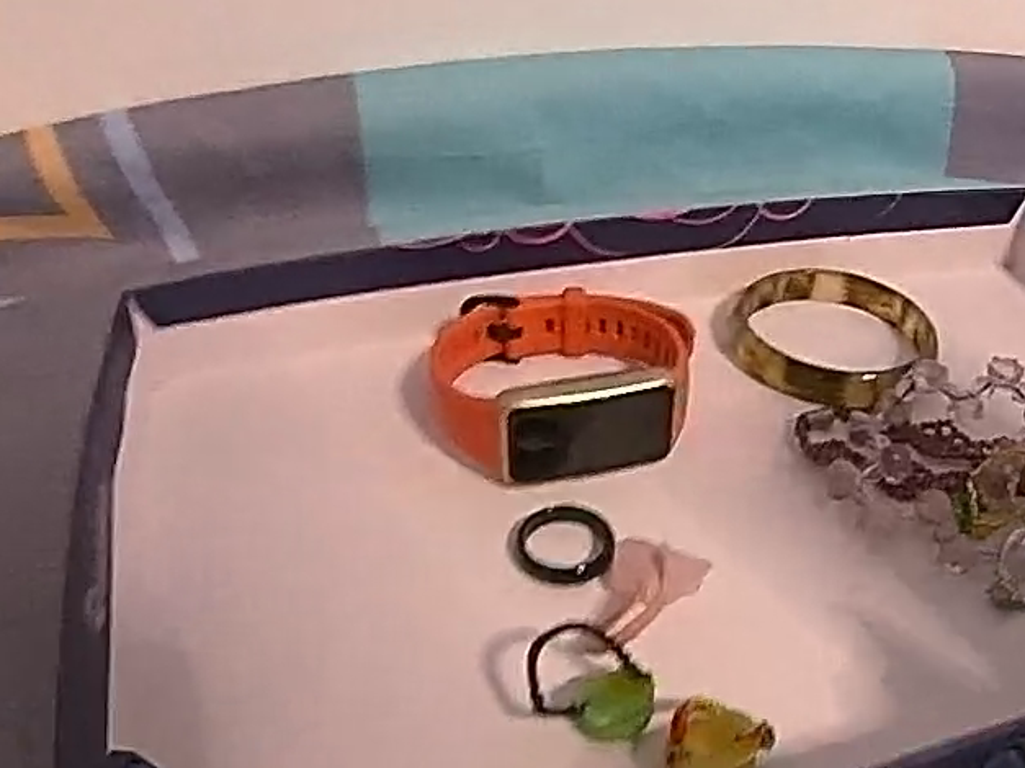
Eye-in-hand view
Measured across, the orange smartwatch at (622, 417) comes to 61mm.
